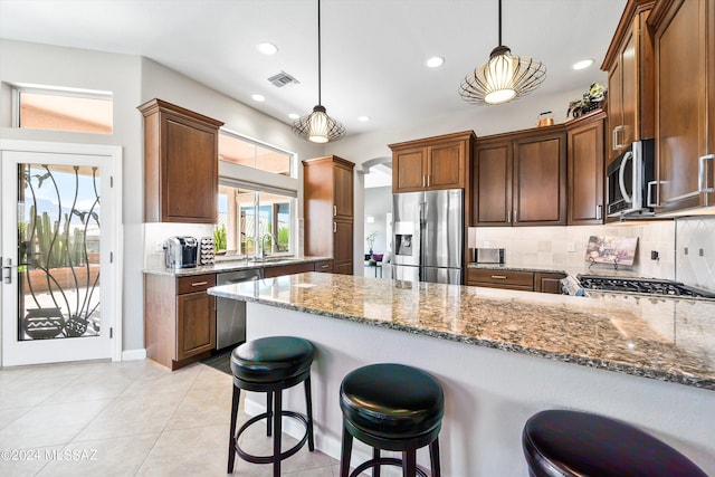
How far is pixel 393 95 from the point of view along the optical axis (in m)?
3.84

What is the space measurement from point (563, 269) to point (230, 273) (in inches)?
141

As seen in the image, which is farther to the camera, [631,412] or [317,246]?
[317,246]

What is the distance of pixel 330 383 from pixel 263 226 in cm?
325

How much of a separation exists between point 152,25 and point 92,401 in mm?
3123

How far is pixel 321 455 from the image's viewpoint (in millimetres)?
1700

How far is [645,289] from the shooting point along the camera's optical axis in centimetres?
205

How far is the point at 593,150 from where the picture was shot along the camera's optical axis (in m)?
3.08

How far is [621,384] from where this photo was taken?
0.96 meters

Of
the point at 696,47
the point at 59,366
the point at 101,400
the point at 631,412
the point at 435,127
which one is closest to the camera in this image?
the point at 631,412

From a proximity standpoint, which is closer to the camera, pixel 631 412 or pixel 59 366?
pixel 631 412

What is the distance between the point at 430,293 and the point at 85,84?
3817 mm

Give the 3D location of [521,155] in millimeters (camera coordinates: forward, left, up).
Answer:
(3609, -2011, 1016)

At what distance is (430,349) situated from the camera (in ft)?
4.36

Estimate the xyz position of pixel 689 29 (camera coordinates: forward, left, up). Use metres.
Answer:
(1.28, -1.45, 0.91)

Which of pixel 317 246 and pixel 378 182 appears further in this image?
pixel 378 182

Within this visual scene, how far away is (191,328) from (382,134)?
13.0 ft

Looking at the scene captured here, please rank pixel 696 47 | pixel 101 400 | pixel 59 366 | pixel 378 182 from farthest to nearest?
pixel 378 182
pixel 59 366
pixel 101 400
pixel 696 47

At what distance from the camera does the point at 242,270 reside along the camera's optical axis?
3291 millimetres

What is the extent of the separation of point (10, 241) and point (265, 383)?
314 cm

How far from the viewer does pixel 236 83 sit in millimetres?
3535

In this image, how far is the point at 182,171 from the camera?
307cm

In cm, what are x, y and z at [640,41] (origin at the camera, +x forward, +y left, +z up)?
(167, -161, 111)
